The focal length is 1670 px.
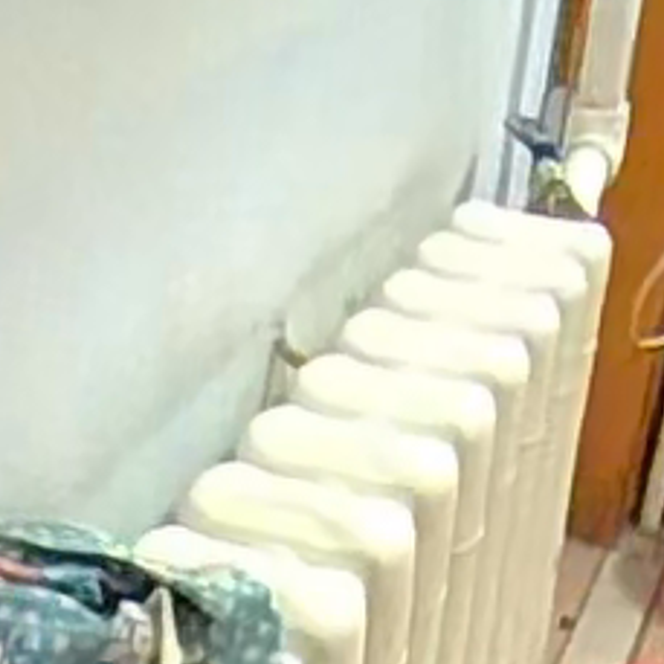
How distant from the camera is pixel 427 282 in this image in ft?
2.92

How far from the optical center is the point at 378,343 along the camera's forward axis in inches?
32.23

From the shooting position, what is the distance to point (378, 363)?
80.3cm

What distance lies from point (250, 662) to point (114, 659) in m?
0.05

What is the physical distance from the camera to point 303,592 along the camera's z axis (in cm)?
61.0

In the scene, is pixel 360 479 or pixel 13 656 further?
pixel 360 479

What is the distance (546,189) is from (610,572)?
1.48m

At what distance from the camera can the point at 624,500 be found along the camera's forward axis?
2.50 m

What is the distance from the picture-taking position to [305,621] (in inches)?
23.53

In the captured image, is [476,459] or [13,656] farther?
[476,459]

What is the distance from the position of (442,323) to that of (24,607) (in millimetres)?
374

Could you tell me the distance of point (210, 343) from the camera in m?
0.78

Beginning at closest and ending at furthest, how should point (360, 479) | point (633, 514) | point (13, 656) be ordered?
point (13, 656) < point (360, 479) < point (633, 514)

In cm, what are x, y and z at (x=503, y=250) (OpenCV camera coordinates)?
(9.7, -4.6, 96.0)

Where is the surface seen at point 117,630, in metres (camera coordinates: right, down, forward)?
(-0.069, 0.095, 0.528)

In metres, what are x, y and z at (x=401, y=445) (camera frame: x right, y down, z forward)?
(0.030, 0.049, 0.730)

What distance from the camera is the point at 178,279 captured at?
75.6cm

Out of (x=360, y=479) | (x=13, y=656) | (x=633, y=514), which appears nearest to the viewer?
(x=13, y=656)

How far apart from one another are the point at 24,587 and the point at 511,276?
0.47m

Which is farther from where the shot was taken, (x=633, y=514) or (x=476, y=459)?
(x=633, y=514)

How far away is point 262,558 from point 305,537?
2.6cm

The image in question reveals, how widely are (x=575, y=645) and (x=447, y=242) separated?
1575 millimetres

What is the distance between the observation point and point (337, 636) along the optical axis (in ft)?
1.97
